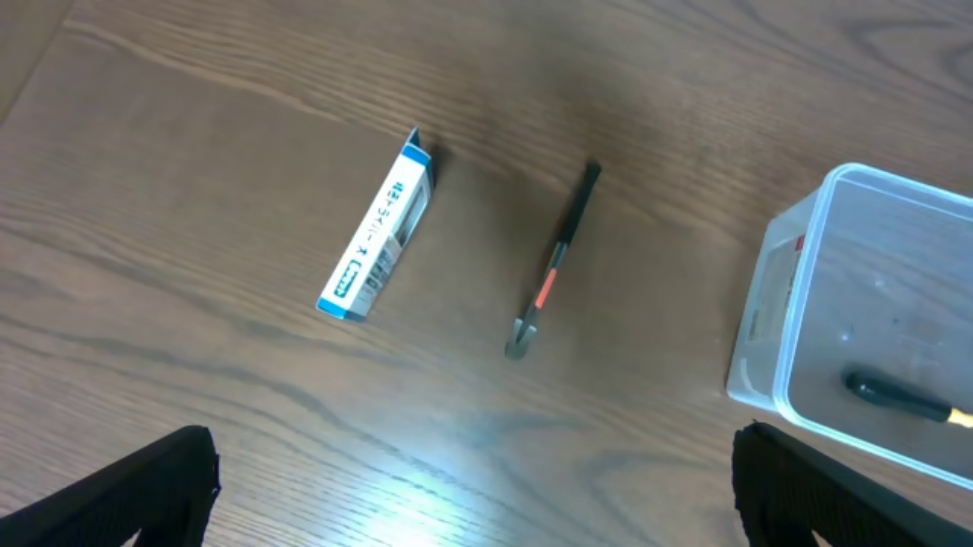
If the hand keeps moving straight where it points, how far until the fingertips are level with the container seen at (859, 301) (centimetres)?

29.3 cm

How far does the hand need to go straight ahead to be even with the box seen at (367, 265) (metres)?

0.240 m

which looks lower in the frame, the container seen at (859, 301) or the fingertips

the fingertips

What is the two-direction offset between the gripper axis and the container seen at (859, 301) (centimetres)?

right: 31.4 cm; down: 13.1 cm

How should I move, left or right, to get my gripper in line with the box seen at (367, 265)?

left

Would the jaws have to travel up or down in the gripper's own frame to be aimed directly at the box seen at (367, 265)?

down

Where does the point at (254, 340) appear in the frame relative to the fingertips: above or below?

above

